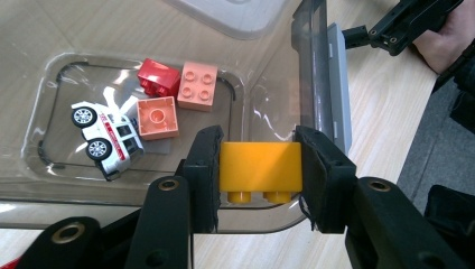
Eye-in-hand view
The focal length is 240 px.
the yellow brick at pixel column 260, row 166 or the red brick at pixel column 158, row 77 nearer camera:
The yellow brick
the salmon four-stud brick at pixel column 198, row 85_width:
1.2 inches
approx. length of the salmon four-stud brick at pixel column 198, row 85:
1.7 inches
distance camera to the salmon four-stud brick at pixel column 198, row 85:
8.9 inches
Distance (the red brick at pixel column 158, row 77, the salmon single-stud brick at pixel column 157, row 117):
1.3 inches
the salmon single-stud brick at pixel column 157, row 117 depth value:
8.4 inches
